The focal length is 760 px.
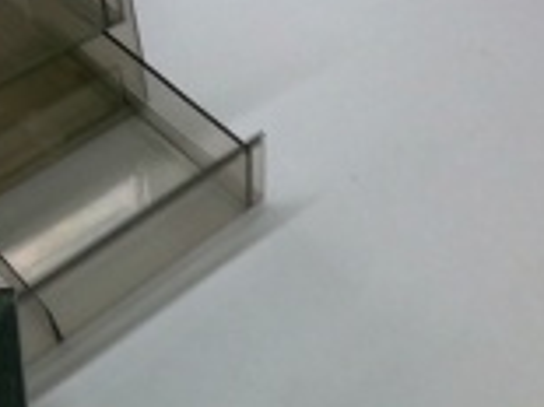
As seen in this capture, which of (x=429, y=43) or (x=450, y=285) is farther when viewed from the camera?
(x=429, y=43)

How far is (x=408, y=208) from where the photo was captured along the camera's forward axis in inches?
9.83

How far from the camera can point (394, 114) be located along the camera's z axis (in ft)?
0.918

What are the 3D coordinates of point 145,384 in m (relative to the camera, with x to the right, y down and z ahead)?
(-0.035, 0.050, 0.207)

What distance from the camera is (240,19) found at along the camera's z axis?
31.7 centimetres

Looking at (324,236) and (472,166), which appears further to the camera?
(472,166)

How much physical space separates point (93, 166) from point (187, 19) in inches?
3.49

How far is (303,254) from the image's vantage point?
23.7 centimetres

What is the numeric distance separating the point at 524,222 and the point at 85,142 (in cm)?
14.9

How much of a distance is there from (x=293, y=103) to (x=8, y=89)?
100mm

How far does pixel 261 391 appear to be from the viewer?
0.675 ft

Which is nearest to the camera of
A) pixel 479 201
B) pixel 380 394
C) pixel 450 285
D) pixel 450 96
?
pixel 380 394

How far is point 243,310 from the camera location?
22.3 centimetres

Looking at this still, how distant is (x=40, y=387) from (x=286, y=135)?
122 millimetres

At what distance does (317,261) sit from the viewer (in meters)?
0.236

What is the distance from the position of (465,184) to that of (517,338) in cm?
6.0

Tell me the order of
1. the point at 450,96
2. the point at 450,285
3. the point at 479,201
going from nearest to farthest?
the point at 450,285 → the point at 479,201 → the point at 450,96

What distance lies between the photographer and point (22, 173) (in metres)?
0.258

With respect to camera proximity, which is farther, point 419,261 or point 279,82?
point 279,82

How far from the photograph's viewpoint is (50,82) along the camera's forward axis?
0.898 feet

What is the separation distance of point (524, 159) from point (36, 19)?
164mm

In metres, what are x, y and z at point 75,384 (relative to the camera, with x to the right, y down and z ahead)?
(-0.055, 0.050, 0.207)

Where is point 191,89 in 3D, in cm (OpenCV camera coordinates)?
(-3.0, -4.2, 28.8)
